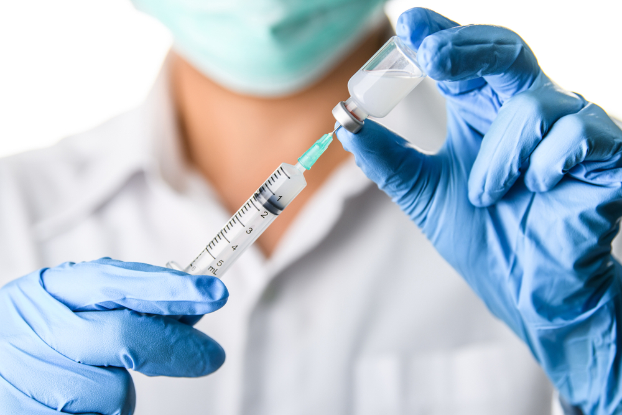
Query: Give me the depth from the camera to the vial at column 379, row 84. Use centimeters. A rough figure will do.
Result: Maybe 25 centimeters.
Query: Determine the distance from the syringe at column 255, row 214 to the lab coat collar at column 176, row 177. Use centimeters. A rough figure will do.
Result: That's roughly 15 centimeters.
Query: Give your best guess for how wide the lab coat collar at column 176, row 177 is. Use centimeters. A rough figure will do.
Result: Close to 9 centimeters.
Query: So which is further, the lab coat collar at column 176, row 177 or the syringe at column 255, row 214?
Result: The lab coat collar is further.
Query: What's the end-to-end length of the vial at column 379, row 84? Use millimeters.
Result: 41 millimeters end to end.
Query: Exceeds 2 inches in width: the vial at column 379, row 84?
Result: No
